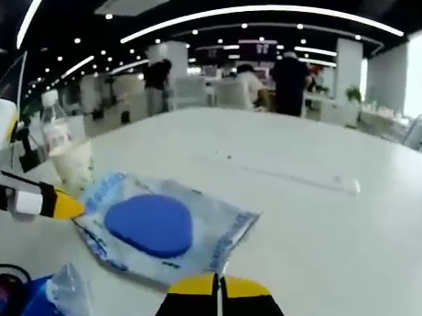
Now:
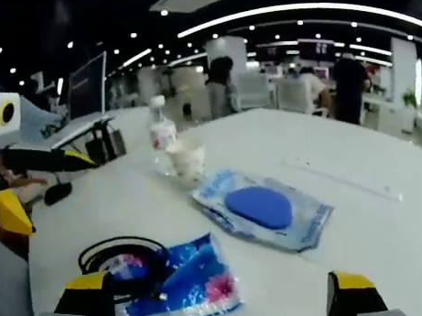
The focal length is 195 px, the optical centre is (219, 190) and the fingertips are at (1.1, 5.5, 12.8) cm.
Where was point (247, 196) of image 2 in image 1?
[131, 209]
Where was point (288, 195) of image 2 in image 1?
[190, 203]
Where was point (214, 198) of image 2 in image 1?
[93, 214]
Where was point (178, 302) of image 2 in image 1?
out of view
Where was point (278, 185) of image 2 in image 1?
[178, 189]
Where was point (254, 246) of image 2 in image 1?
[129, 283]
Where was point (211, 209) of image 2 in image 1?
[85, 229]
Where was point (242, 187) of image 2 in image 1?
[130, 196]
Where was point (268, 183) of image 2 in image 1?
[165, 188]
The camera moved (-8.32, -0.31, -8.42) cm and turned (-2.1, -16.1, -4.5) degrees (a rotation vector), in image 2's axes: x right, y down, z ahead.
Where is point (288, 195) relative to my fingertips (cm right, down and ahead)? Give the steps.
Same point in image 1: (190, 203)
Lens distortion: too large to triangulate
Depth by eye ≈ 29.8 cm
Right of the camera ≈ 11.2 cm
Down from the camera ≈ 0.7 cm
Offset = (right, down, depth) - fingertips = (11.2, 0.7, 29.8) - (1.1, 5.5, 12.8) = (10.1, -4.8, 17.0) cm
Between the fingers? no
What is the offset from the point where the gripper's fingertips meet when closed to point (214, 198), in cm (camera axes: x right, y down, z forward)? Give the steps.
Same point in image 1: (93, 214)
Lens distortion: too large to triangulate
Depth by eye ≈ 31.7 cm
Right of the camera ≈ -0.7 cm
Down from the camera ≈ 1.2 cm
Offset = (right, down, depth) - fingertips = (-0.7, 1.2, 31.7) - (1.1, 5.5, 12.8) = (-1.8, -4.3, 18.9) cm
Between the fingers? no
